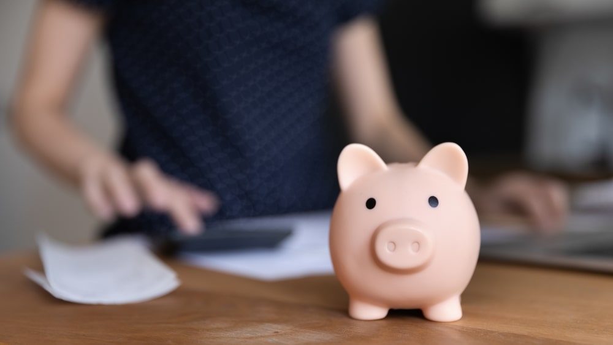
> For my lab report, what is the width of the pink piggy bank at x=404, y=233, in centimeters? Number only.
10.3
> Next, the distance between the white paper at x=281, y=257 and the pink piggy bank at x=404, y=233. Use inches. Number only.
11.3
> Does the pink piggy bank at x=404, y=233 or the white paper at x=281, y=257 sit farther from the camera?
white paper
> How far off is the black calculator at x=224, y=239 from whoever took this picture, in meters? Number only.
0.952
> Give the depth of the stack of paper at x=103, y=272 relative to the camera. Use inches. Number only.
33.0
